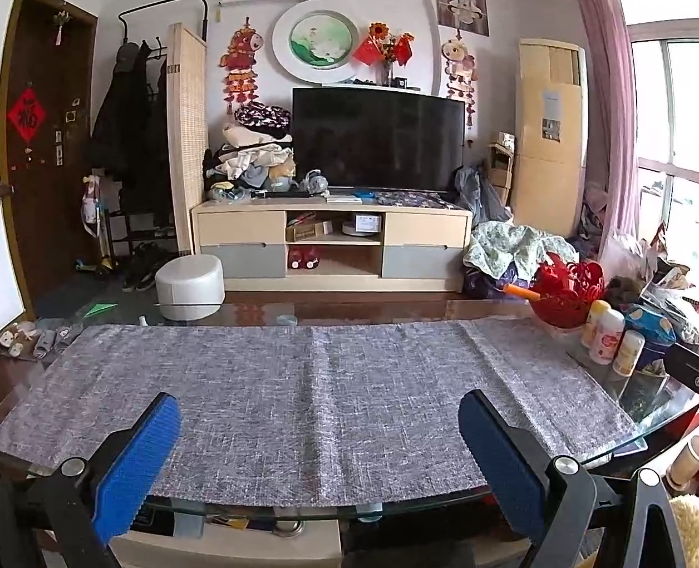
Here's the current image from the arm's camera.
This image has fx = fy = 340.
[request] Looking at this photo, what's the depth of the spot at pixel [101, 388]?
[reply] roughly 42.6 centimeters
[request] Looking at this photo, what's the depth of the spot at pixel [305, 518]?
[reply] roughly 29.2 centimeters
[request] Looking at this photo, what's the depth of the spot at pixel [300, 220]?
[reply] roughly 179.7 centimeters
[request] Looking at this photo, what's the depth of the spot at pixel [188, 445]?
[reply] roughly 36.0 centimeters
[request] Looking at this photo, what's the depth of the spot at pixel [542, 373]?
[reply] roughly 53.5 centimeters
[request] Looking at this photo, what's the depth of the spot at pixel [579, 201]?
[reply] roughly 174.3 centimeters
